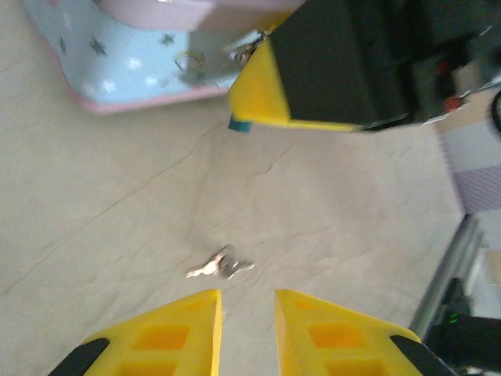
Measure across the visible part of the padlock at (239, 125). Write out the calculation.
Physical size ≈ 1.3 cm
Endpoints: (229, 122), (250, 129)
Size in the image = √((250 - 229)² + (129 - 122)²) = 22 px
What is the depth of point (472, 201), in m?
0.616
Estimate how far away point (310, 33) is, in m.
0.118
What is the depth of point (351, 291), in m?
0.290
